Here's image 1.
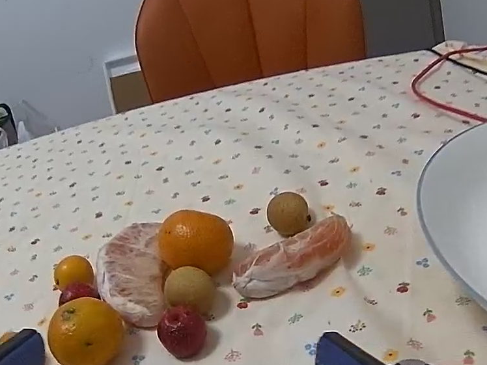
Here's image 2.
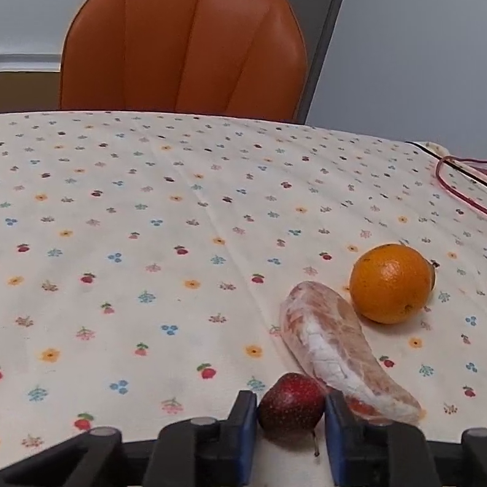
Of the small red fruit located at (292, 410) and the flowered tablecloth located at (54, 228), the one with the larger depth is the flowered tablecloth.
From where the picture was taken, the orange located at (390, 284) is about 22.4 cm away.
